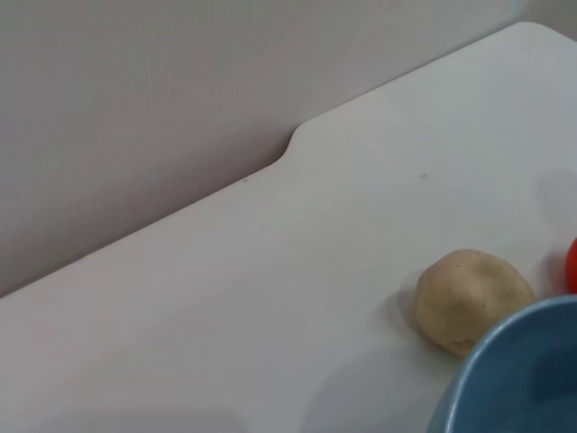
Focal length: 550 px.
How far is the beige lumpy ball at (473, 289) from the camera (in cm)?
30.2
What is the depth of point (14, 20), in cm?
24.2
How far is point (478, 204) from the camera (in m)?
0.409
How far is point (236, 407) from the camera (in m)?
0.280
